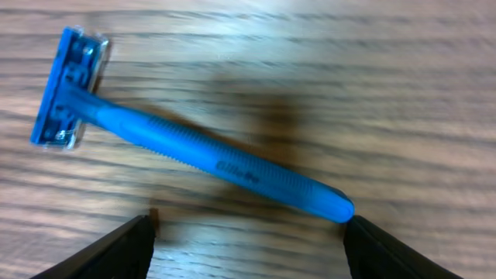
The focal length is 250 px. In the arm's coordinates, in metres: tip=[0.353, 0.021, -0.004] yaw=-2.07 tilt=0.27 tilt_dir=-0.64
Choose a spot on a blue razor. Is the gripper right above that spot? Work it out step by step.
Blue razor: pixel (71, 107)
Where the gripper would land: (244, 223)
Offset right in the picture ≈ -0.061 m
Offset up in the picture ≈ 0.047 m
Picture right, in the arm's axes = (cos(yaw), sin(yaw)) = (cos(-2.07), sin(-2.07)) = (-0.479, -0.878)
Picture up, in the arm's axes = (-sin(yaw), cos(yaw)) = (0.878, -0.479)
Move = offset right × picture right + offset up × picture up = -0.061 × (-0.479, -0.878) + 0.047 × (0.878, -0.479) = (0.070, 0.031) m
Goal = tip + move = (0.353, 0.021) + (0.070, 0.031) = (0.423, 0.052) m
Distance to move = √(0.070² + 0.031²) = 0.077 m
Lined up (within 0.02 m)? 0.077 ≥ 0.02, so no
